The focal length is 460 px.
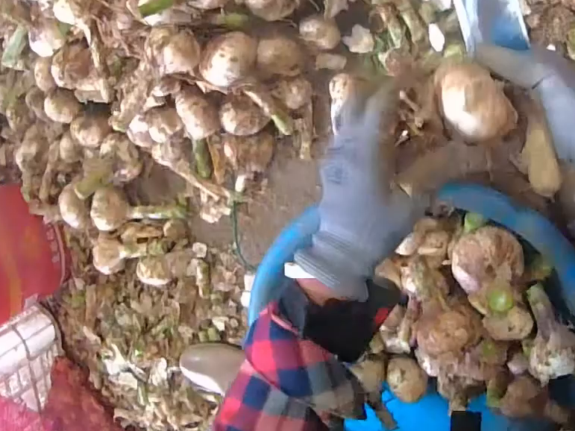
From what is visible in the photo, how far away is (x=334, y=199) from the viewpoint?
11.63 inches

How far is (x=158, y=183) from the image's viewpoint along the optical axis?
68.9cm

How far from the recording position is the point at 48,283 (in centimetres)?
75.6

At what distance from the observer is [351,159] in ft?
0.931

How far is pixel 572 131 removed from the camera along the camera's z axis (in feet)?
0.833
